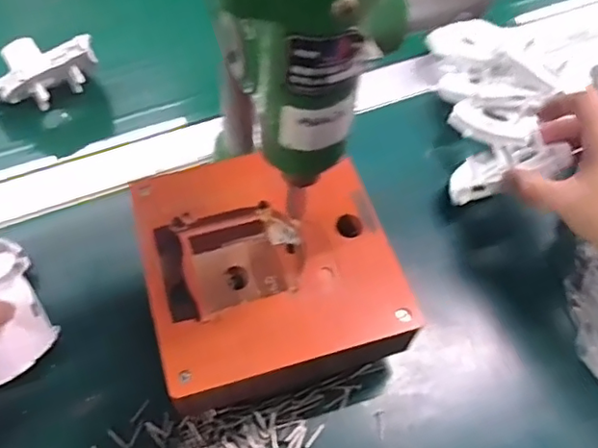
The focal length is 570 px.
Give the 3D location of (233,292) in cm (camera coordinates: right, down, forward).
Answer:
(-4.4, 4.6, 38.0)

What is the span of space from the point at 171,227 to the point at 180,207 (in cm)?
1.5

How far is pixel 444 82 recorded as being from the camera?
20.18 inches

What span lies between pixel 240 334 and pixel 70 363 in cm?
13.1

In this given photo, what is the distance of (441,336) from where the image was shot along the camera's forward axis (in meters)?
0.415

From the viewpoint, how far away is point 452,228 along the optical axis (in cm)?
46.0

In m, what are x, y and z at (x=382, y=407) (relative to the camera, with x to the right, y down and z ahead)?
(0.055, 0.121, 0.381)

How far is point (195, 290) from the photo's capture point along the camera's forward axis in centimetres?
37.3

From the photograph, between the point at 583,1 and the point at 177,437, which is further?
the point at 583,1

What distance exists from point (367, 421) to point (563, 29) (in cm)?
44.0

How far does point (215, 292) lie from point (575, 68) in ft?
1.365

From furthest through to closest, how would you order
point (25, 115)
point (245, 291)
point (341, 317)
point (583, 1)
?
point (583, 1), point (25, 115), point (245, 291), point (341, 317)

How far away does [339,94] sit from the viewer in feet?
0.764

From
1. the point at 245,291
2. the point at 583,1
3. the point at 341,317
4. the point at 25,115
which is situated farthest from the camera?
the point at 583,1

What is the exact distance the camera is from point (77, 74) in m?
0.478

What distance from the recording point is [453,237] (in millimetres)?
462

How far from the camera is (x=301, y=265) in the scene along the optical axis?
0.361 meters

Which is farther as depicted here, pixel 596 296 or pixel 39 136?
pixel 39 136

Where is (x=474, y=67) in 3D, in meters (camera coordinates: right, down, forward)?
(0.152, -0.136, 0.507)

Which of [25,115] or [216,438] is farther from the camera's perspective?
[25,115]

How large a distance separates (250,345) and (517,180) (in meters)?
0.206

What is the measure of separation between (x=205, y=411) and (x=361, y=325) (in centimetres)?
11.9

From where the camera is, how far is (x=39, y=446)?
35.1 centimetres
